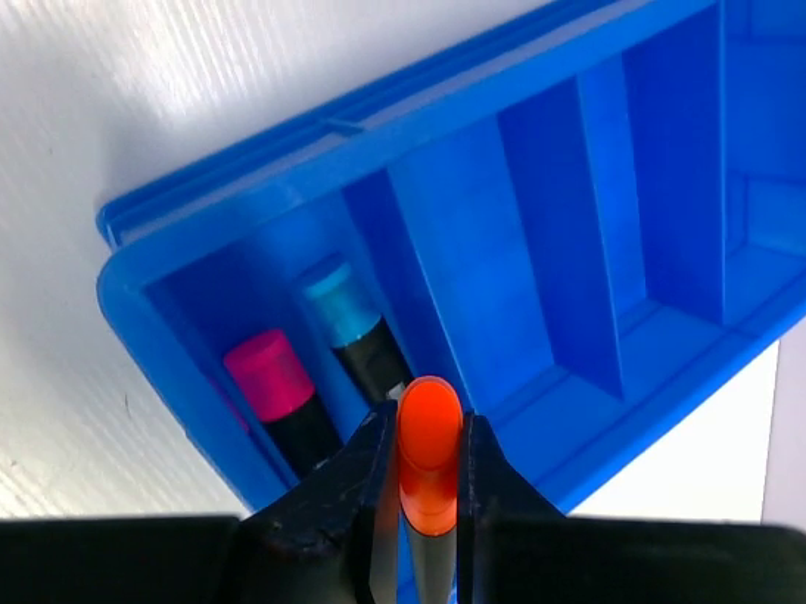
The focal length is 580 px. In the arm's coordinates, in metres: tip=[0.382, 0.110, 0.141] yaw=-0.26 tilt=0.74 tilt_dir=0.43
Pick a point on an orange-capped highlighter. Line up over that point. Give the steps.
Orange-capped highlighter: at (428, 457)
Going straight down, the gripper lands at: (274, 296)
Gap right in the picture ~ -0.012 m (as if seen from straight overhead; perspective puts the point's pixel right of the landing spot)
Gap up in the picture ~ 0.004 m
Picture right, in the arm's axes = (cos(yaw), sin(yaw)) = (cos(-0.26), sin(-0.26)) = (0.966, -0.257)
Picture up, in the arm's axes = (-sin(yaw), cos(yaw)) = (0.257, 0.966)
Move = gap right * picture right + gap up * picture up = -0.012 * (0.966, -0.257) + 0.004 * (0.257, 0.966) = (-0.011, 0.007) m
Target = tip + move = (0.382, 0.110) + (-0.011, 0.007) = (0.371, 0.117) m
Length of the move = sqrt((-0.011)**2 + 0.007**2) = 0.013 m
Lined up before moving (within 0.02 m)? 0.013 < 0.02, so yes
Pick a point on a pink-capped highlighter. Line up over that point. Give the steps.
Pink-capped highlighter: at (274, 386)
Going straight down, the gripper lands at: (274, 296)
Gap right in the picture ~ -0.009 m
Gap up in the picture ~ -0.031 m
Picture right, in the arm's axes = (cos(yaw), sin(yaw)) = (cos(-0.26), sin(-0.26)) = (0.966, -0.257)
Picture up, in the arm's axes = (-sin(yaw), cos(yaw)) = (0.257, 0.966)
Move = gap right * picture right + gap up * picture up = -0.009 * (0.966, -0.257) + (-0.031) * (0.257, 0.966) = (-0.017, -0.028) m
Target = tip + move = (0.382, 0.110) + (-0.017, -0.028) = (0.365, 0.082) m
Length of the move = sqrt((-0.017)**2 + (-0.028)**2) = 0.033 m
Lined up before moving (within 0.02 m)? 0.033 >= 0.02, so no
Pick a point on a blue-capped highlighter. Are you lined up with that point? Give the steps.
Blue-capped highlighter: at (348, 318)
Going straight down, the gripper lands at: (274, 296)
Gap right in the picture ~ 0.026 m
Gap up in the picture ~ -0.011 m
Picture right, in the arm's axes = (cos(yaw), sin(yaw)) = (cos(-0.26), sin(-0.26)) = (0.966, -0.257)
Picture up, in the arm's axes = (-sin(yaw), cos(yaw)) = (0.257, 0.966)
Move = gap right * picture right + gap up * picture up = 0.026 * (0.966, -0.257) + (-0.011) * (0.257, 0.966) = (0.022, -0.017) m
Target = tip + move = (0.382, 0.110) + (0.022, -0.017) = (0.404, 0.093) m
Length of the move = sqrt(0.022**2 + (-0.017)**2) = 0.028 m
Lined up (within 0.02 m)? 0.028 >= 0.02, so no
